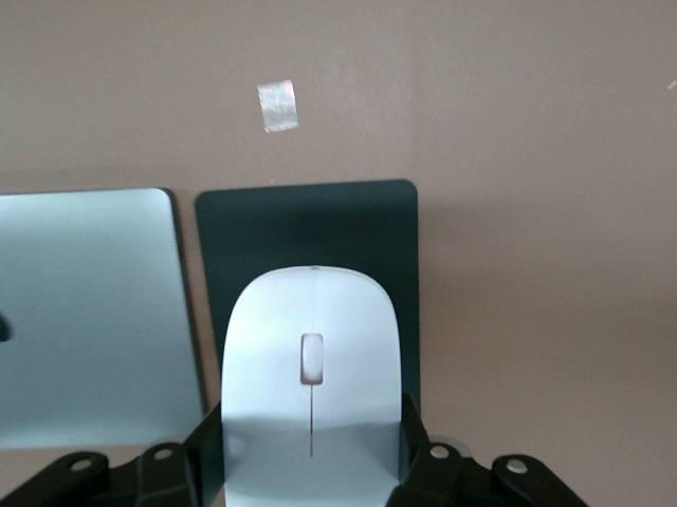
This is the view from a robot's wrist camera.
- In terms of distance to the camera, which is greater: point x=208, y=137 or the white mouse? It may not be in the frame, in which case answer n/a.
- Point x=208, y=137
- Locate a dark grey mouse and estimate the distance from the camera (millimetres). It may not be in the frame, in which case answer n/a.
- n/a
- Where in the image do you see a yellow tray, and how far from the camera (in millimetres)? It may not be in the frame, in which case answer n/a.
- n/a
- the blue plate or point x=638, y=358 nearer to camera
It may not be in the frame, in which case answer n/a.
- n/a
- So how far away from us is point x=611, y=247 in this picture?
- ~300 mm
